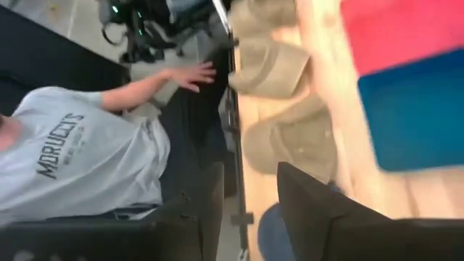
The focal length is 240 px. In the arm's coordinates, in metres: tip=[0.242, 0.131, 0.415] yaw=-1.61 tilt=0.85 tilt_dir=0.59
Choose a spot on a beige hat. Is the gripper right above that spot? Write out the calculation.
Beige hat: pixel (291, 138)
Spot straight below the gripper: (360, 196)
Error right in the picture ≈ -0.117 m
Error up in the picture ≈ 0.125 m
Picture right, in the arm's axes = (cos(yaw), sin(yaw)) = (cos(-1.61), sin(-1.61)) = (-0.039, -0.999)
Picture up, in the arm's axes = (-sin(yaw), cos(yaw)) = (0.999, -0.039)
Move = error right × picture right + error up × picture up = -0.117 × (-0.039, -0.999) + 0.125 × (0.999, -0.039) = (0.129, 0.112) m
Target = tip + move = (0.242, 0.131) + (0.129, 0.112) = (0.371, 0.243) m
Distance to move = √(0.129² + 0.112²) = 0.171 m
Lined up (within 0.02 m)? 0.171 ≥ 0.02, so no
